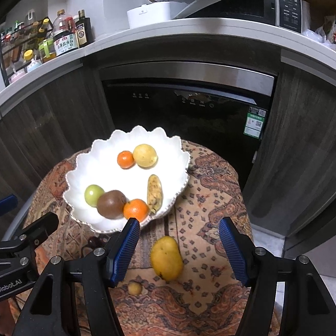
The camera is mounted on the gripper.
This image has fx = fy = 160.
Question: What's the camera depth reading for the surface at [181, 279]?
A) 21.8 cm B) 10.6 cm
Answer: A)

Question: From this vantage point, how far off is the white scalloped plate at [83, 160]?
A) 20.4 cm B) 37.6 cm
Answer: B)

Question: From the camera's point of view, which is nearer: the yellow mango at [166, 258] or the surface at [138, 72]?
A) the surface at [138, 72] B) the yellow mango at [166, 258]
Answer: B)

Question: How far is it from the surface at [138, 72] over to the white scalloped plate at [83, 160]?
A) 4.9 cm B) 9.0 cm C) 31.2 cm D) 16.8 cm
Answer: C)

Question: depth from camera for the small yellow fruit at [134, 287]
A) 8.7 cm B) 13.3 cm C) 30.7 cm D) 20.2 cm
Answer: D)

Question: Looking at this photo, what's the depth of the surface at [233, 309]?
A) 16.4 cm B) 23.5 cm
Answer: A)

